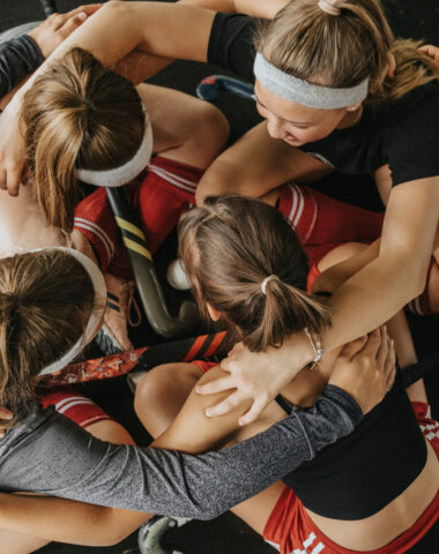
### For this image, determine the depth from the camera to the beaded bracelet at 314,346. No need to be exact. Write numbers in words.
one thousand one hundred thirty-six millimetres

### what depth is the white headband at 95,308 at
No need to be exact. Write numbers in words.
one thousand one hundred ninety-eight millimetres

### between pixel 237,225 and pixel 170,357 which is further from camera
pixel 170,357

